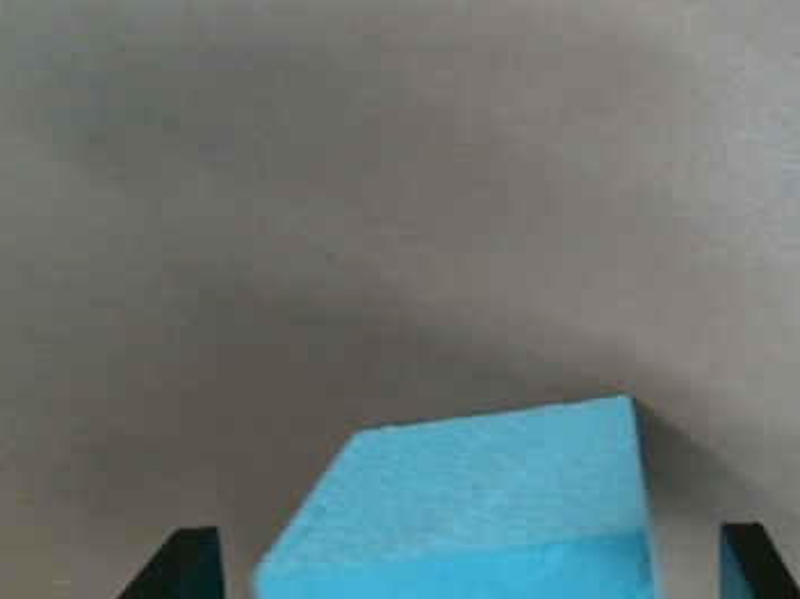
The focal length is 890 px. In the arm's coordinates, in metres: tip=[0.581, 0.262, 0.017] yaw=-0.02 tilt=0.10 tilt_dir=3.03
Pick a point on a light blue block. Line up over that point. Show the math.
Light blue block: pixel (459, 591)
Where the gripper would land: (474, 540)
Error right in the picture: about 0.005 m
Error up in the picture: about 0.011 m (as if seen from straight overhead; perspective puts the point's pixel below the landing spot)
Picture right, in the arm's axes = (cos(yaw), sin(yaw)) = (cos(-0.02), sin(-0.02)) = (1.000, -0.020)
Picture up, in the arm's axes = (-sin(yaw), cos(yaw)) = (0.020, 1.000)
Move = error right * picture right + error up * picture up = 0.005 * (1.000, -0.020) + 0.011 * (0.020, 1.000) = (0.005, 0.011) m
Target = tip + move = (0.581, 0.262) + (0.005, 0.011) = (0.586, 0.273) m
Length of the move = sqrt(0.005^2 + 0.011^2) = 0.012 m
Already lined up (within 0.02 m)? 0.012 < 0.02, so yes
